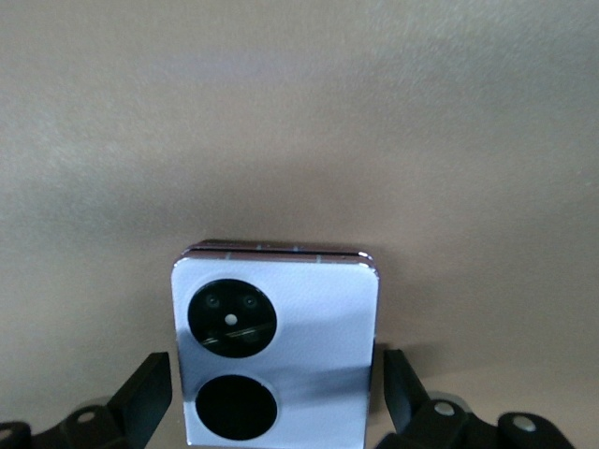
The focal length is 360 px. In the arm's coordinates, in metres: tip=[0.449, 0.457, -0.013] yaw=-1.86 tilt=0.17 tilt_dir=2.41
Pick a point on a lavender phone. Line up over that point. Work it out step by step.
Lavender phone: pixel (282, 327)
Where the gripper would land: (277, 357)
Offset right in the image: about 0.006 m
Offset up in the image: about 0.033 m
Image right, in the arm's axes = (cos(yaw), sin(yaw)) = (cos(-1.86), sin(-1.86)) = (-0.285, -0.958)
Image up, in the arm's axes = (-sin(yaw), cos(yaw)) = (0.958, -0.285)
Move = offset right * image right + offset up * image up = 0.006 * (-0.285, -0.958) + 0.033 * (0.958, -0.285) = (0.030, -0.015) m
New position = tip + move = (0.449, 0.457) + (0.030, -0.015) = (0.479, 0.442) m
Length of the move = sqrt(0.030^2 + (-0.015)^2) = 0.034 m
Lined up before the move (within 0.02 m)? 0.034 >= 0.02, so no
